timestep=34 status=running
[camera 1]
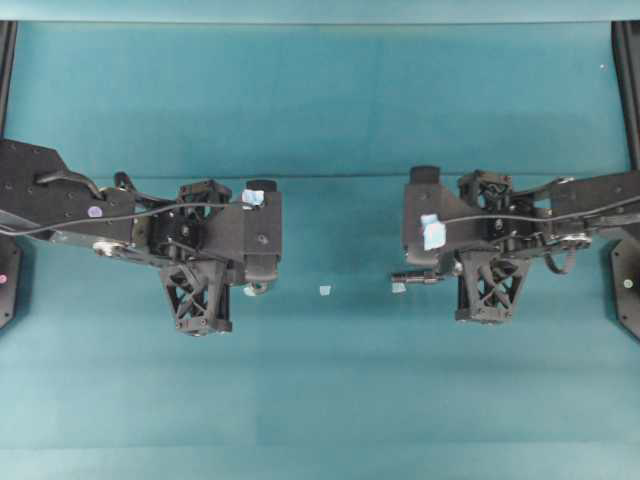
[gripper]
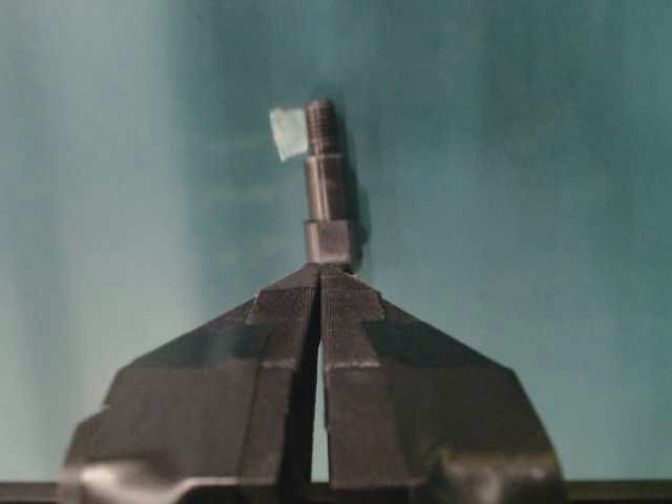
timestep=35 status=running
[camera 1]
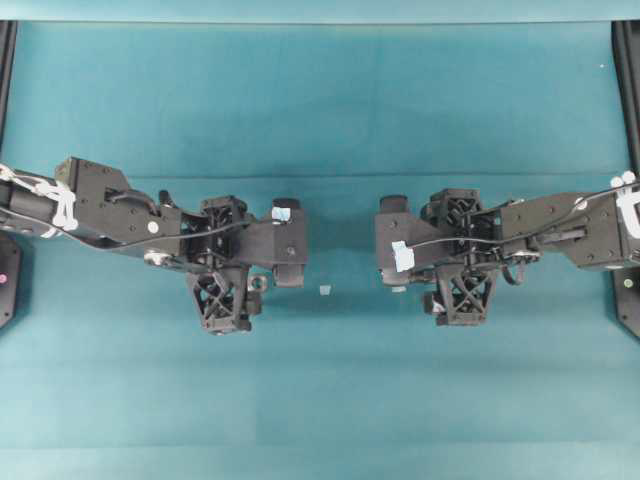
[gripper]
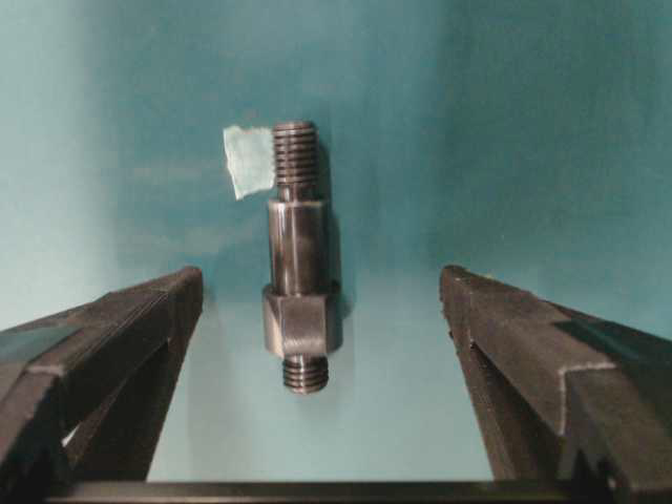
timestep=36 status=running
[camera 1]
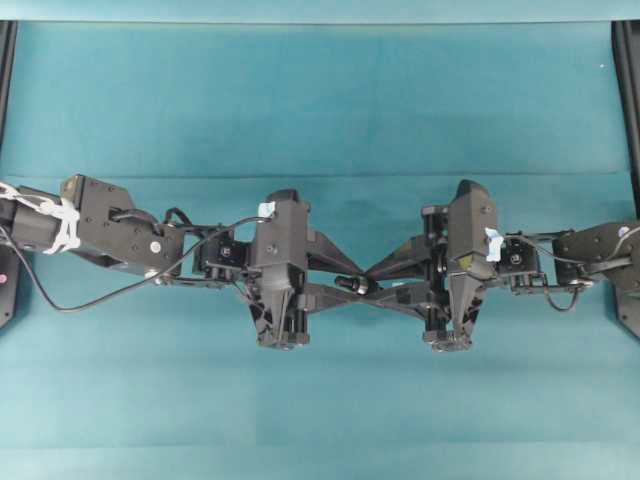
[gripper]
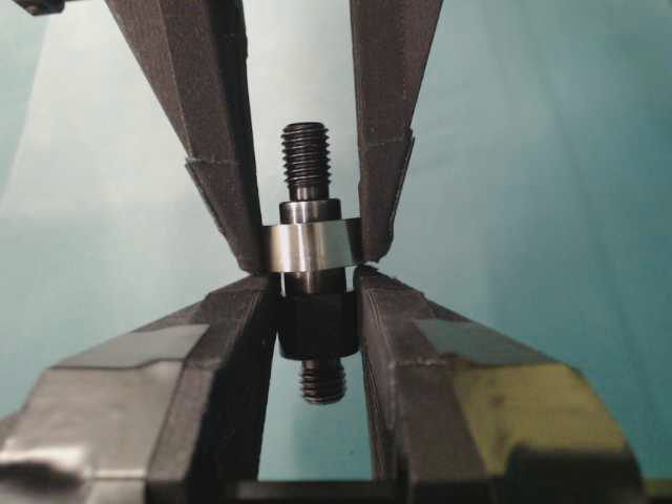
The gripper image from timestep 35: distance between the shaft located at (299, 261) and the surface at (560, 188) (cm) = 6.4
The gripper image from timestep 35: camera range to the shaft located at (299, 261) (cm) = 15.0
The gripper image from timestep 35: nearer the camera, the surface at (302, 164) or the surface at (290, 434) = surface at (302, 164)
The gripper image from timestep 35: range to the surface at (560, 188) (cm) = 16.1
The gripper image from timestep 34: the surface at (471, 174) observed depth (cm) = 22.8
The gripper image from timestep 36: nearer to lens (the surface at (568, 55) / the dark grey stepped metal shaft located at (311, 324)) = dark grey stepped metal shaft located at (311, 324)
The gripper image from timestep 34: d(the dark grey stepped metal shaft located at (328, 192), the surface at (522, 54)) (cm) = 7.7
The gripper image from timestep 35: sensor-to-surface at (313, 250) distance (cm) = 15.1
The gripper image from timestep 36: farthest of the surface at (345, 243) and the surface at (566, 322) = surface at (566, 322)
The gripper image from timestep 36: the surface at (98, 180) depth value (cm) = 30.0
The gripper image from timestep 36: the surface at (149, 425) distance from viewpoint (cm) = 6.7
